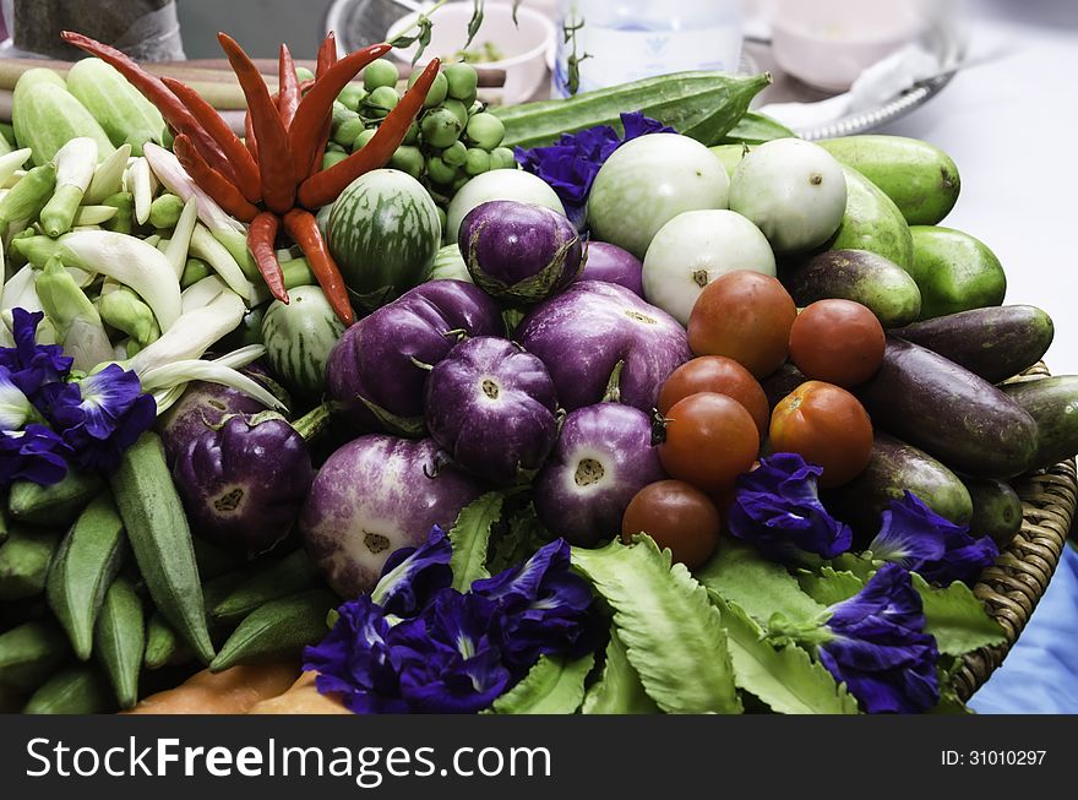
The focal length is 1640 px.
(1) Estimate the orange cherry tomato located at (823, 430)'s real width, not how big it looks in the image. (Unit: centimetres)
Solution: 4.0
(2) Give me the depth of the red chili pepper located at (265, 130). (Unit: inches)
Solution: 27.6
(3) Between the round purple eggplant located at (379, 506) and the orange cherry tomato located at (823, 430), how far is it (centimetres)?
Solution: 17.1
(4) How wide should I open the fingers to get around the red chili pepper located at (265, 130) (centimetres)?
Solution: 1.3
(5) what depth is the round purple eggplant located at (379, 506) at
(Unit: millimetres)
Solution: 631
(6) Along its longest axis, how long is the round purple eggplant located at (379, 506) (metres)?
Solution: 0.065
